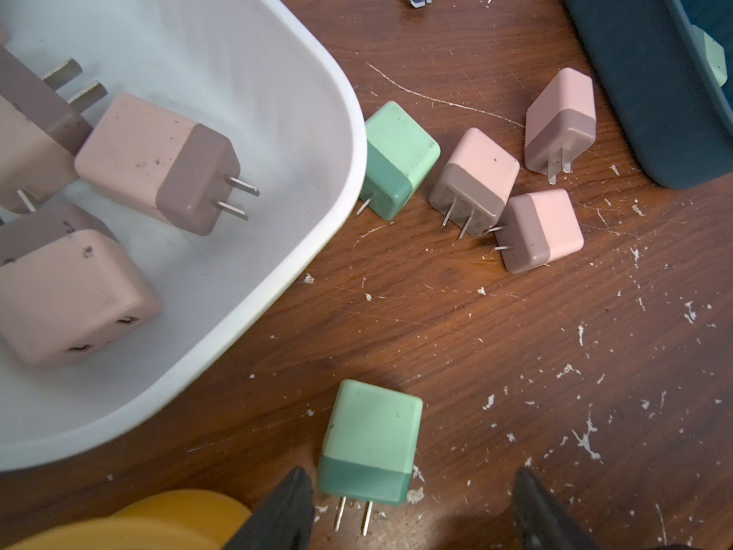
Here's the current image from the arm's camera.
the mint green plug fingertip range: 4.5 centimeters
